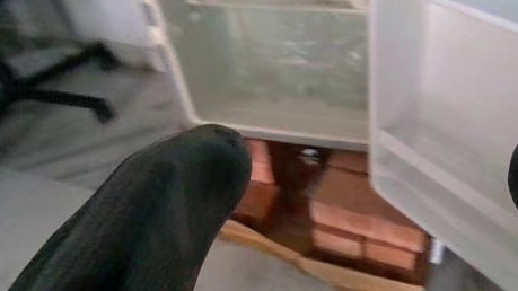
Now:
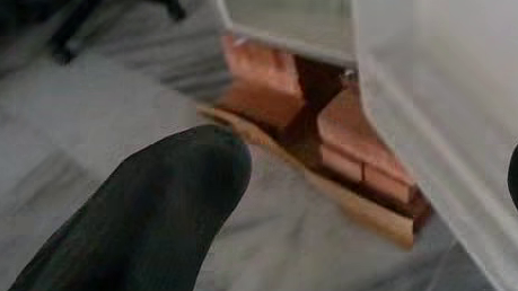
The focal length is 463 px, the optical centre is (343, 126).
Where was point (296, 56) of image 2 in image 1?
[268, 143]
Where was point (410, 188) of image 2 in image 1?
[415, 254]
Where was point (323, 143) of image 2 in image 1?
[317, 226]
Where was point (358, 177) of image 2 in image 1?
[357, 253]
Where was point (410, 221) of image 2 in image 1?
[418, 287]
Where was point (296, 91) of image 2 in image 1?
[270, 179]
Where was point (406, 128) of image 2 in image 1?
[433, 194]
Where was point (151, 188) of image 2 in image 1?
on the gripper
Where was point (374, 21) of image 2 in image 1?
[387, 100]
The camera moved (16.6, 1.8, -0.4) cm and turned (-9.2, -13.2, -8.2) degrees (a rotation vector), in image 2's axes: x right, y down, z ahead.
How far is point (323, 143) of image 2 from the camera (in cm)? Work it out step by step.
In image 1: (317, 226)
Lens distortion: small
Without the rotation = (317, 226) rotated by (9.2, 13.2, 8.2) degrees = (415, 154)
Parallax in x = 415 - 323 = 92 px
Pixels from centre = 415 - 343 = 72 px
Depth = (focal length * move right - pixels from centre * move ahead) / parallax = (463 * 16.6 - 72 * (-0.4)) / 92 = (7685.8 - (-28.8)) / 92 = 7714.6 / 92 = 83.9 cm
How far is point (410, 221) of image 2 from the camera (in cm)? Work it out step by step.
In image 1: (418, 287)
Lens distortion: small
Without the rotation = (418, 287) rotated by (9.2, 13.2, 8.2) degrees = (508, 231)
Parallax in x = 508 - 410 = 98 px
Pixels from centre = 508 - 343 = 165 px
Depth = (focal length * move right - pixels from centre * move ahead) / parallax = (463 * 16.6 - 165 * (-0.4)) / 98 = (7685.8 - (-66)) / 98 = 7751.8 / 98 = 79.1 cm
